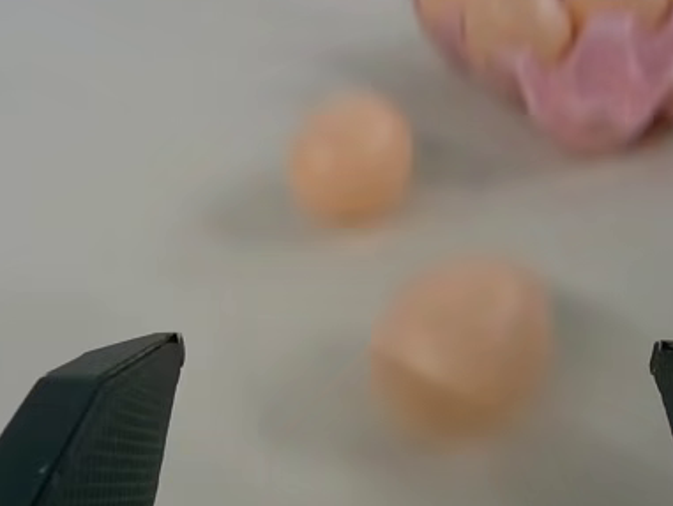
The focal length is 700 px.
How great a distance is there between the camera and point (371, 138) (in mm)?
216

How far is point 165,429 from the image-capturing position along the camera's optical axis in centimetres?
9.6

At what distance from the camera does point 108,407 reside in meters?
0.07

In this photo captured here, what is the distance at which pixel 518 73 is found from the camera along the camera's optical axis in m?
0.25

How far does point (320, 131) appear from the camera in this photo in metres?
0.22

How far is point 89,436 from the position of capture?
69mm

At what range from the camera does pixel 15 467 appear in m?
0.06

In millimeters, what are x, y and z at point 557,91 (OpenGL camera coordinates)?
(79, 58, -251)

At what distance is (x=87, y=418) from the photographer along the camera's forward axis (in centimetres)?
6.9

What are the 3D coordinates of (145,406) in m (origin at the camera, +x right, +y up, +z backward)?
(-0.024, -0.019, -0.086)

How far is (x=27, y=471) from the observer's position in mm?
63
